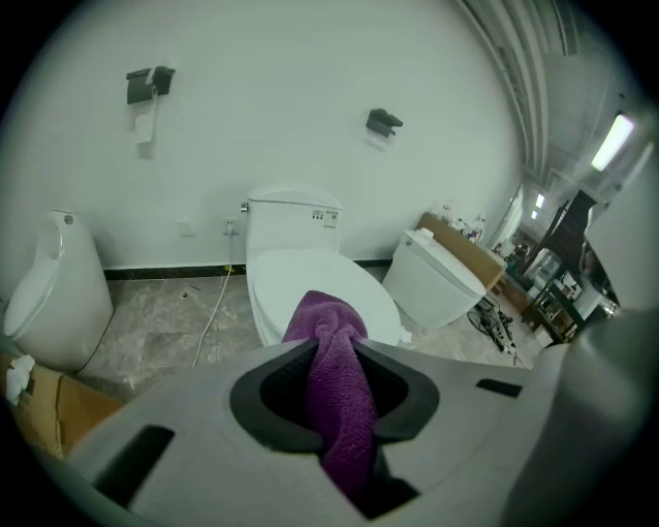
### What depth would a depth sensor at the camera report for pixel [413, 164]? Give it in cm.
Roughly 92.9 cm

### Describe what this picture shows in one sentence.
A fisheye view from a gripper holding a purple cloth in front of a white toilet, with other white bathroom fixtures, two wall-mounted paper holders and a cluttered room off to the right.

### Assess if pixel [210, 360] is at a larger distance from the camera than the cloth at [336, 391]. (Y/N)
Y

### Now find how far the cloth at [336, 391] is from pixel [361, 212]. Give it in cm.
Roughly 107.8 cm

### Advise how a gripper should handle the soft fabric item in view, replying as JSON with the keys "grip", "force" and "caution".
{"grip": "pinch the bunched fabric firmly between both jaws", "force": "moderate, enough to stop it slipping", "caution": "keep the loose end from snagging on nearby fixtures"}

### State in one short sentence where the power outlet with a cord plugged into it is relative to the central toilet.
The outlet is on the wall just to the left of the central toilet's tank.

